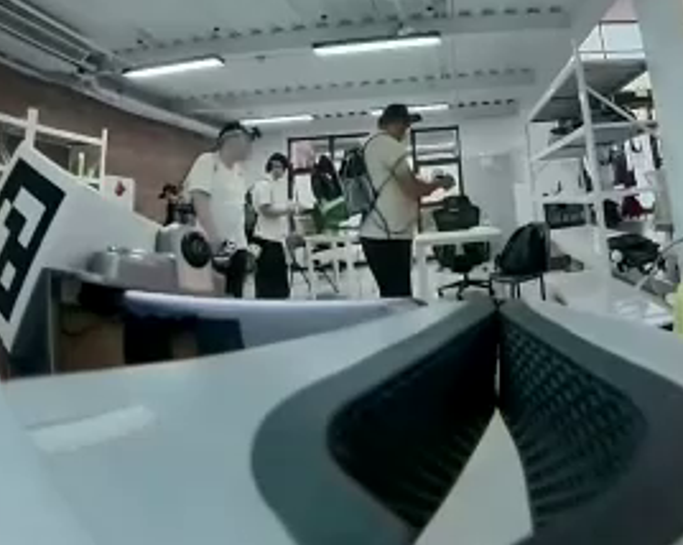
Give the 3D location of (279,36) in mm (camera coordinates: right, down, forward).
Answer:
(-767, -2207, 3511)

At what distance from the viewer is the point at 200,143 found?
5.540m

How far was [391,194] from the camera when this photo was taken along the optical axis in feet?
7.436

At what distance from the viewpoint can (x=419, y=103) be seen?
4.296 metres

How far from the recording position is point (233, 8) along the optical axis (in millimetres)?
3072

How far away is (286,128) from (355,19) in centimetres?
212.6

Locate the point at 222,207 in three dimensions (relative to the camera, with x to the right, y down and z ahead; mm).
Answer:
(-770, -382, 2649)

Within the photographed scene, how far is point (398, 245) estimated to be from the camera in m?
2.359

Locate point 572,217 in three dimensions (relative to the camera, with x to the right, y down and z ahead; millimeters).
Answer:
(3534, -662, 5384)

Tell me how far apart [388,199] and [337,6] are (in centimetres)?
199.6

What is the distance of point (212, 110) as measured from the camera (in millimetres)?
4965

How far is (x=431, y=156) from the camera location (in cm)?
485.5

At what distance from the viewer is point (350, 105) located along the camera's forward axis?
180.22 inches

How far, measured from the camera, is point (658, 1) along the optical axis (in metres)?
1.229

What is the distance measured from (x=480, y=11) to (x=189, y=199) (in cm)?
286.3
